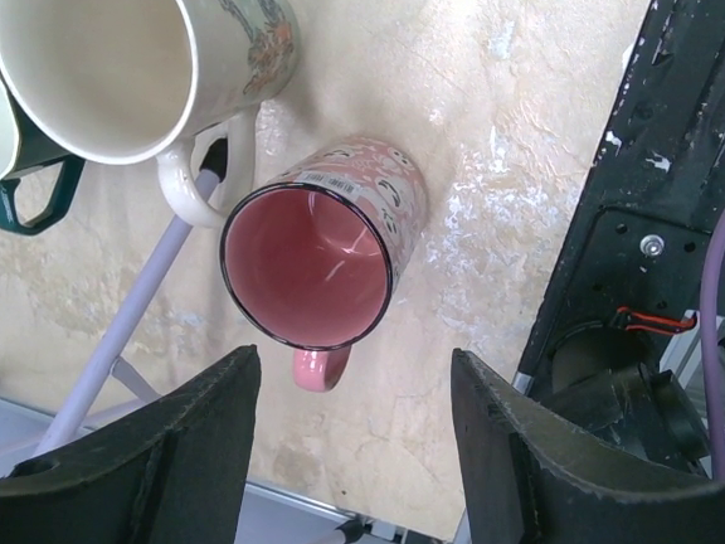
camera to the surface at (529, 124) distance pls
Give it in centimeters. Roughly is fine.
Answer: 31 cm.
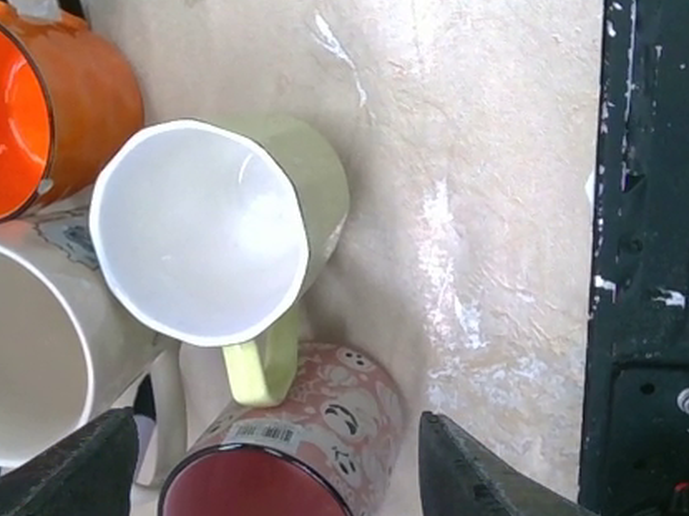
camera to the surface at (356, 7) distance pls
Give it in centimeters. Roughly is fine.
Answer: 33 cm.
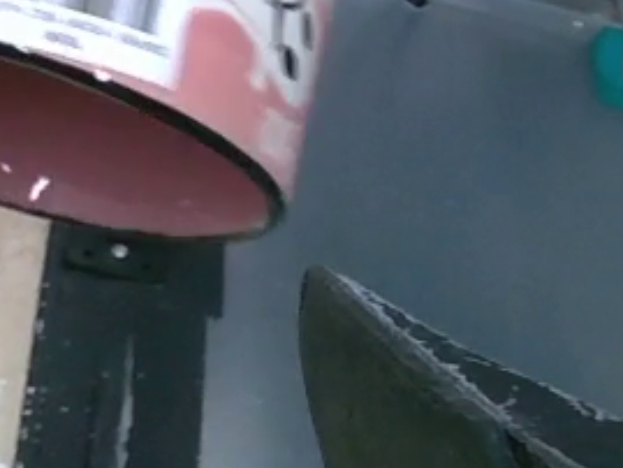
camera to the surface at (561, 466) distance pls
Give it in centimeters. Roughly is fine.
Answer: 8 cm.
